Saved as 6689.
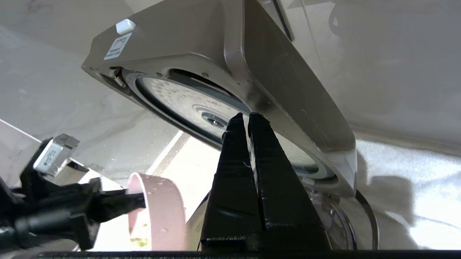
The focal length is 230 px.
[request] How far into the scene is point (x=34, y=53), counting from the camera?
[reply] 53.4 centimetres
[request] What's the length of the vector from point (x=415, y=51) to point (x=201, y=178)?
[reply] 57.4 centimetres
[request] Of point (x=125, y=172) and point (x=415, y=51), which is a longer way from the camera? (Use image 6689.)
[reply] point (x=125, y=172)
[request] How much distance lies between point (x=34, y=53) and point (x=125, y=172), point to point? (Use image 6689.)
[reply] 39.8 centimetres
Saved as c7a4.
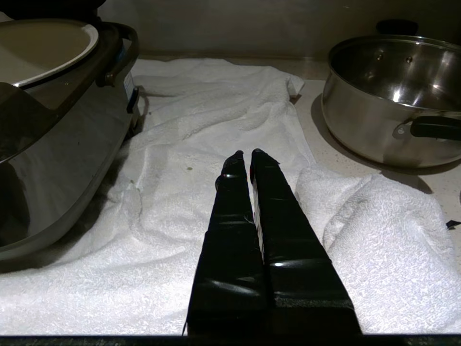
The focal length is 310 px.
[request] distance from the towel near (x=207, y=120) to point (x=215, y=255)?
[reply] 46.1 centimetres
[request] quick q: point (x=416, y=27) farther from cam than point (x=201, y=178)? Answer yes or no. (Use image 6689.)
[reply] no
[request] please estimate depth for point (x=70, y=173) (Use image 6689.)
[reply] 107.7 centimetres
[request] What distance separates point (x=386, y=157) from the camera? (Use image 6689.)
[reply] 43.6 centimetres
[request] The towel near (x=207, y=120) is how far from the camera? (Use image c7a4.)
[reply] 52.5 centimetres
